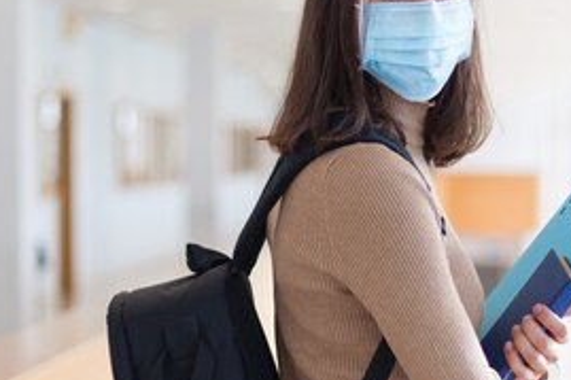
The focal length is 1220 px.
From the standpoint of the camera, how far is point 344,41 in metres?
1.61

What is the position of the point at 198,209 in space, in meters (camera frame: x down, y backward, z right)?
(0.25, -16.36, -1.14)

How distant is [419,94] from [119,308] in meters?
0.49

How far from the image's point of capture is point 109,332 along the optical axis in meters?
1.63

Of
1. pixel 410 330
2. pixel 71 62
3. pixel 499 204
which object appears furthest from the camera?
pixel 499 204

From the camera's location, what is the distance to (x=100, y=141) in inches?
694

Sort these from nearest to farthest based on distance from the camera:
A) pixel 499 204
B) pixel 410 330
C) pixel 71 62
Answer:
pixel 410 330 < pixel 71 62 < pixel 499 204

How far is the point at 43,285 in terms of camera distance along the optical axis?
45.6 feet

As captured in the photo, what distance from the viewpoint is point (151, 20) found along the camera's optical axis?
17.1 m

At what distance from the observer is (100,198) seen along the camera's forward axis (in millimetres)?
17748

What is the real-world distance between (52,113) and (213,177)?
2157 mm

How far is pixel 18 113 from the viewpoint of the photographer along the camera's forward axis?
957 cm

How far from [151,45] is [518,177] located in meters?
10.5

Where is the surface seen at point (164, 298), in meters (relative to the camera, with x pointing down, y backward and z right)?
(0.14, -1.61, -0.16)

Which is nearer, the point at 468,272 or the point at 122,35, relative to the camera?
the point at 468,272

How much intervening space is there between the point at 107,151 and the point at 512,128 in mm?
21988

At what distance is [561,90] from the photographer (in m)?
30.0

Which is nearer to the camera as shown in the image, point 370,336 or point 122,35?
point 370,336

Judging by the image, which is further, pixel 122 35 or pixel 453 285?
pixel 122 35

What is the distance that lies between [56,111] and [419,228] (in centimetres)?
1489

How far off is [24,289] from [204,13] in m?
7.19

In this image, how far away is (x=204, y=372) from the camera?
1561 millimetres

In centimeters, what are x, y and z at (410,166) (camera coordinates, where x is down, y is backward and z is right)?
(-3, -147, 15)
